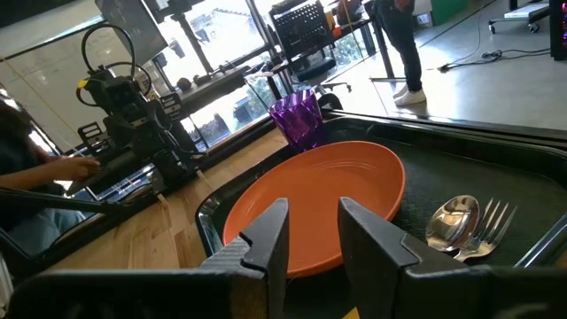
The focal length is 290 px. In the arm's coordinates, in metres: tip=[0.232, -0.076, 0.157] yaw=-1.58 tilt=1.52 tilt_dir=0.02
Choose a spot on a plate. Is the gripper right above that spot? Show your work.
Plate: at (320, 199)
Where the gripper would land: below the image
Error right in the image: about -0.032 m
Error up in the image: about 0.263 m
Image right, in the arm's axes = (cos(yaw), sin(yaw)) = (cos(-1.58), sin(-1.58)) = (-0.009, -1.000)
Image up, in the arm's axes = (-sin(yaw), cos(yaw)) = (1.000, -0.009)
Move = error right * image right + error up * image up = -0.032 * (-0.009, -1.000) + 0.263 * (1.000, -0.009) = (0.263, 0.030) m
Goal = tip + move = (0.232, -0.076) + (0.263, 0.030) = (0.495, -0.046) m
Length of the move = sqrt(0.263^2 + 0.030^2) = 0.265 m
Lined up (within 0.02 m)? 0.265 >= 0.02, so no
